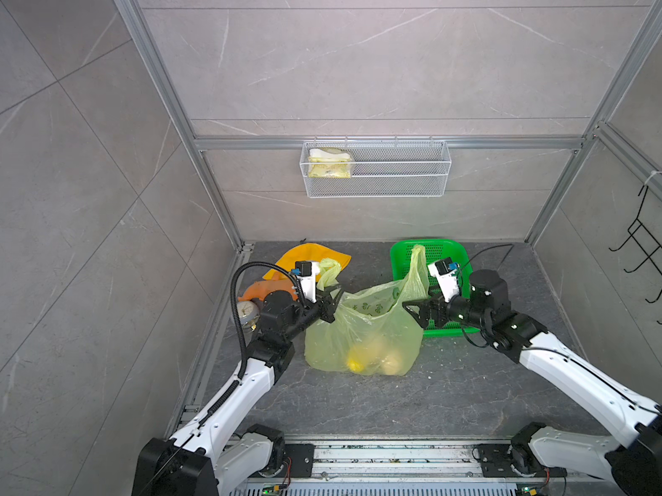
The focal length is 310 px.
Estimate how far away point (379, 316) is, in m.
0.714
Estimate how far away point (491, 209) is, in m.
1.152
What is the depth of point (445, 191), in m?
0.948
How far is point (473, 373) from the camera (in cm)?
89.6
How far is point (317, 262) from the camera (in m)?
0.668
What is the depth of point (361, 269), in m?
1.148
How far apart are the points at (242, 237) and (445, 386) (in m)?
0.948
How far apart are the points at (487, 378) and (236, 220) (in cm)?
104.2
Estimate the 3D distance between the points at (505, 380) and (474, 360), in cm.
9.8
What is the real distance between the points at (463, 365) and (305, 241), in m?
0.727
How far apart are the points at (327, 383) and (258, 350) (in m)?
0.347
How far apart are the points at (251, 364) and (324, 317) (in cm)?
18.8
